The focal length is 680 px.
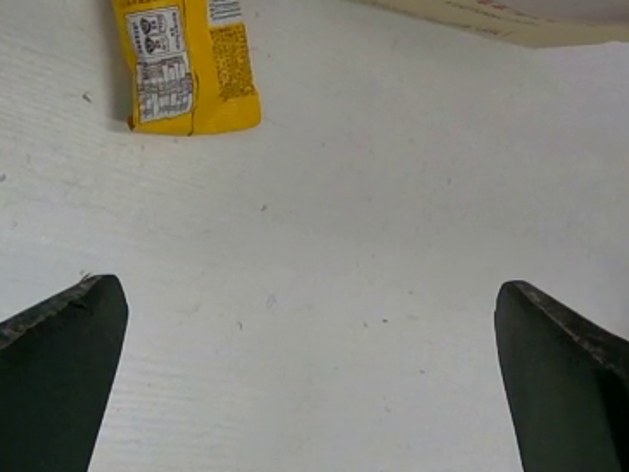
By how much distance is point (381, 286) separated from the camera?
374 millimetres

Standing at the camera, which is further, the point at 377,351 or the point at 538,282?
the point at 538,282

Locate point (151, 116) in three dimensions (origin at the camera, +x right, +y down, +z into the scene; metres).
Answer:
(-0.063, -0.046, 0.261)

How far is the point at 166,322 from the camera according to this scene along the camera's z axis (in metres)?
0.293

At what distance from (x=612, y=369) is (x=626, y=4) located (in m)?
0.243

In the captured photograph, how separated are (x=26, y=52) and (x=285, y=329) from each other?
170 mm

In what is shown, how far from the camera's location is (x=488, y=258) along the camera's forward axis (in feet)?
1.418

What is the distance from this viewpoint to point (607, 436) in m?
0.088

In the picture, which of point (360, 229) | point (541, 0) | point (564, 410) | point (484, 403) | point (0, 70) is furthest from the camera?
point (484, 403)

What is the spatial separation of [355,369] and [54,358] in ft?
0.869

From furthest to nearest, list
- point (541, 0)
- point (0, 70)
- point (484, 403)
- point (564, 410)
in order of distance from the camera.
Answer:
point (484, 403), point (541, 0), point (0, 70), point (564, 410)

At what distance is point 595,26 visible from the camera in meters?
0.345

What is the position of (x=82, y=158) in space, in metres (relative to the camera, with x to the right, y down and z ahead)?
(-0.089, -0.030, 0.261)

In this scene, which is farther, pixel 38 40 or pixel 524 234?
pixel 524 234

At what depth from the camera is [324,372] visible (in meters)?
0.354

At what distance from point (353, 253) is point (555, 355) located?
250 millimetres

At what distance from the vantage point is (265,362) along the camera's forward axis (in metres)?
0.329

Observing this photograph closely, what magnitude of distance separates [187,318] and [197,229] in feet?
0.130

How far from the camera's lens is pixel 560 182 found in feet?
1.564

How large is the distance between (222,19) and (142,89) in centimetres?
4.6

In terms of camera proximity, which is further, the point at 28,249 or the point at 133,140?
the point at 133,140

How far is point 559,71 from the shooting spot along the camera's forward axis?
460mm

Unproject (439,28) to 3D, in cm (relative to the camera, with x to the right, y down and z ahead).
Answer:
(7.1, -11.7, 37.9)
